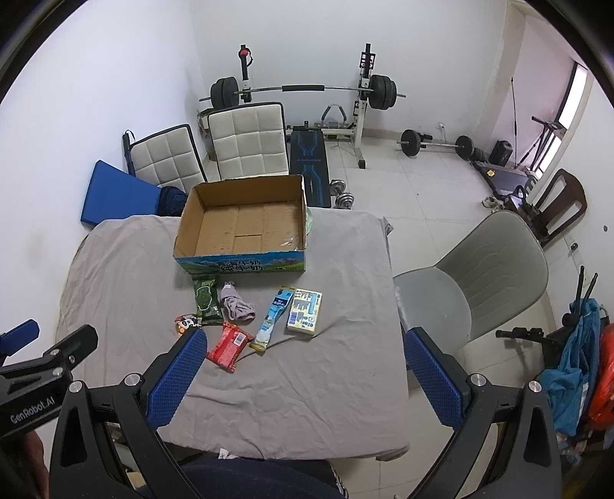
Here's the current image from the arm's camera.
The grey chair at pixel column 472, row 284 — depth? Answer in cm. It's about 82.0 centimeters away.
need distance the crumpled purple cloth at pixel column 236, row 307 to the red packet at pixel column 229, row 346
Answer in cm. 9.0 centimeters
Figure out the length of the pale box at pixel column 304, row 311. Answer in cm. Roughly 9.6 centimeters.
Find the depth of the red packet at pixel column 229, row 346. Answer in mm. 486 millimeters or so.
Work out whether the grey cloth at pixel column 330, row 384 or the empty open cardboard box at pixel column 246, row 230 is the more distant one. That would be the empty open cardboard box.
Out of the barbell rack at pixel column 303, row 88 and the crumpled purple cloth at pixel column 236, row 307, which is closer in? The crumpled purple cloth is nearer.
